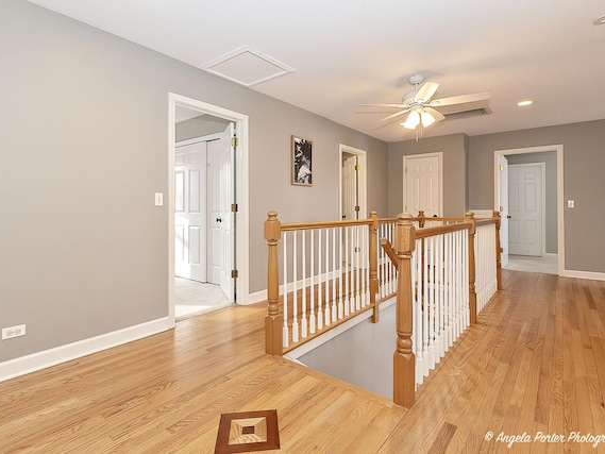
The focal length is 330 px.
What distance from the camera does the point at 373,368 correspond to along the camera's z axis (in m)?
3.46

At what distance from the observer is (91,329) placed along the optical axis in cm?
250

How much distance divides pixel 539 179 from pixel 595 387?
6939 mm

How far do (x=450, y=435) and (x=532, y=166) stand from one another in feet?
25.9

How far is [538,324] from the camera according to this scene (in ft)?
10.0

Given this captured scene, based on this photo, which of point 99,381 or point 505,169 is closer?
point 99,381

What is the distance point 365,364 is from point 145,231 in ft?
8.04

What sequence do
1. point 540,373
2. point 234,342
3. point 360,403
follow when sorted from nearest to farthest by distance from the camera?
point 360,403 < point 540,373 < point 234,342

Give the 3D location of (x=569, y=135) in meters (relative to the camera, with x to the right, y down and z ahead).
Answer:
(4.18, -1.43, 5.27)

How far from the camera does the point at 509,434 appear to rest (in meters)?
1.56

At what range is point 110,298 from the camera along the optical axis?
260 cm

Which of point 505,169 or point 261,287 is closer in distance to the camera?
point 261,287

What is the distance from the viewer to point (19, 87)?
84.6 inches

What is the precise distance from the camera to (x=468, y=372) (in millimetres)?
2160

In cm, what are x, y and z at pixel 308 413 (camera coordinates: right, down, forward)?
(3, 96, 172)

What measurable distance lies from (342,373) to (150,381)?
172 centimetres

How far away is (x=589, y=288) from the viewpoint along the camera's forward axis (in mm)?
4490

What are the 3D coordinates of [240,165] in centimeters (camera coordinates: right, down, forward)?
(-68, -68, 365)

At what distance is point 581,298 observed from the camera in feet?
13.1

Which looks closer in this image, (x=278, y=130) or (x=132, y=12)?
(x=132, y=12)

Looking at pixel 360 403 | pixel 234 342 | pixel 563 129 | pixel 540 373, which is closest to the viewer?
pixel 360 403

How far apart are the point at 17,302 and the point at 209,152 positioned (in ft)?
10.1

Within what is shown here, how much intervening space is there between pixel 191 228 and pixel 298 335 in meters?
3.02
